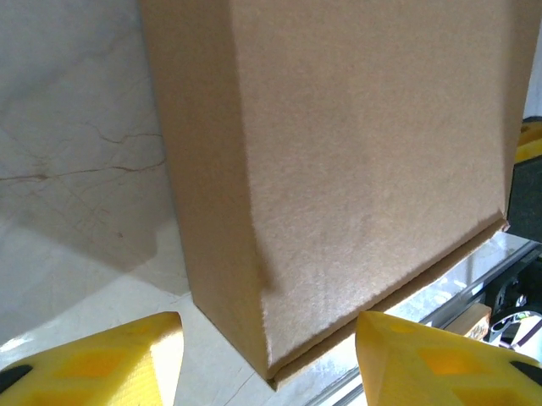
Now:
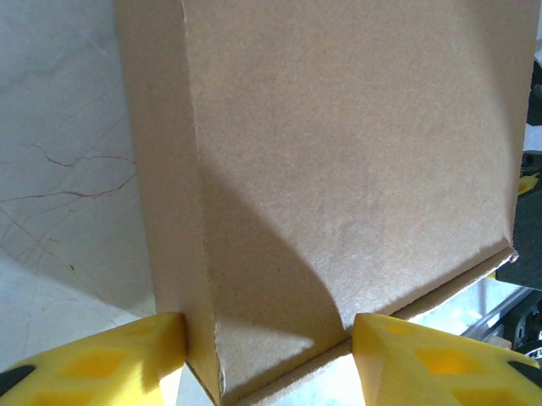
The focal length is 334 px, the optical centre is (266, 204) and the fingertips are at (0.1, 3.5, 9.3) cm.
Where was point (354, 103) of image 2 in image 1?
[376, 109]
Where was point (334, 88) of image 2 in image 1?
[360, 98]
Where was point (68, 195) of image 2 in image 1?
[117, 170]
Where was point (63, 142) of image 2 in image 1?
[114, 120]
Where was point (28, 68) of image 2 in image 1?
[84, 51]
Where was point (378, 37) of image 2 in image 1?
[398, 44]
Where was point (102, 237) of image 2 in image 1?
[145, 208]
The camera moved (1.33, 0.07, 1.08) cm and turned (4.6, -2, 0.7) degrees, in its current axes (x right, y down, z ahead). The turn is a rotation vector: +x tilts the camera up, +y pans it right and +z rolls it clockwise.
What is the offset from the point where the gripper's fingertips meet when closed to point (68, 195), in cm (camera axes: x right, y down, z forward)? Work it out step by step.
In image 1: (117, 170)
Lens distortion: small
Corrected for the turn = (117, 170) rotated by (-4.6, 2, -0.7) degrees = (131, 199)
Shift in x = 131 − 68 = 63 px
Pixels from centre = 131 − 266 = -135 px
Depth = (focal length × move right − pixels from centre × move ahead) ÷ shift = (334 × 1.33 − (-135) × 1.08) ÷ 63 = (444.22 − (-145.8)) ÷ 63 = 590.02 ÷ 63 = 9.4 cm
Right of the camera = (x − centre x) × depth ÷ focal length = (68 − 266) × 9.4 ÷ 334 = -5.6 cm
Down from the camera = (y − centre y) × depth ÷ focal length = (195 − 204) × 9.4 ÷ 334 = -0.3 cm
From the fingertips = (right, down, depth) − fingertips = (-5.6, -0.3, 9.4) − (0.1, 3.5, 9.3) = (-5.7, -3.8, 0.1) cm
Between the fingers? no
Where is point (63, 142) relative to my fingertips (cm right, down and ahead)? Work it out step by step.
In image 1: (114, 120)
Lens distortion: small
Corrected for the turn = (114, 120) rotated by (-4.6, 2, -0.7) degrees = (129, 151)
Shift in x = 129 − 63 = 66 px
Pixels from centre = 129 − 266 = -137 px
Depth = (focal length × move right − pixels from centre × move ahead) ÷ shift = (334 × 1.33 − (-137) × 1.08) ÷ 66 = (444.22 − (-147.96)) ÷ 66 = 592.18 ÷ 66 = 9.0 cm
Right of the camera = (x − centre x) × depth ÷ focal length = (63 − 266) × 9.0 ÷ 334 = -5.5 cm
Down from the camera = (y − centre y) × depth ÷ focal length = (142 − 204) × 9.0 ÷ 334 = -1.7 cm
From the fingertips = (right, down, depth) − fingertips = (-5.5, -1.7, 9.0) − (0.1, 3.5, 9.3) = (-5.6, -5.2, -0.3) cm
Between the fingers? no
